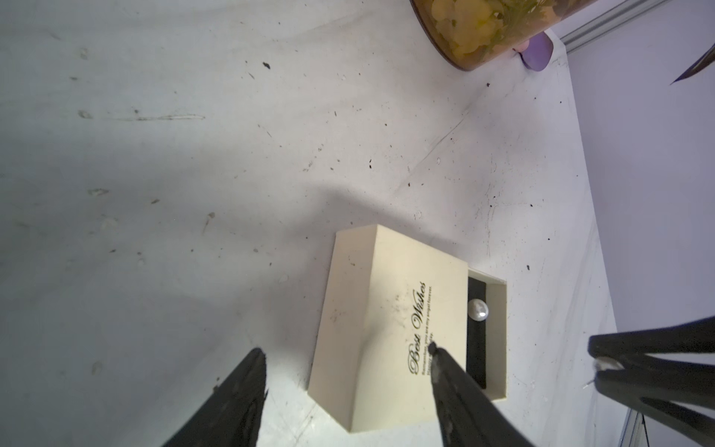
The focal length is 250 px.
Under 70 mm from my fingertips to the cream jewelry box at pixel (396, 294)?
yes
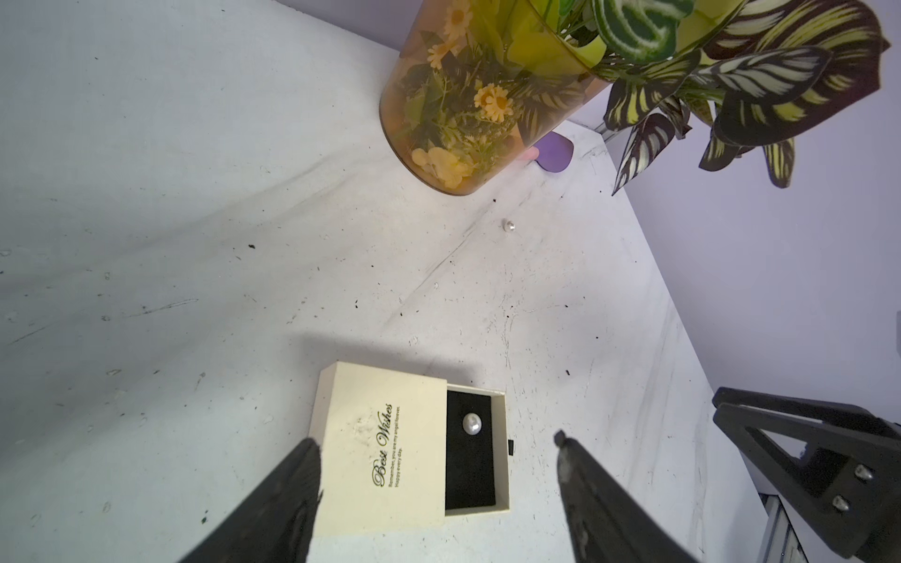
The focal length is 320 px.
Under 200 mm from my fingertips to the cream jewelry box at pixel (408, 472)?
yes
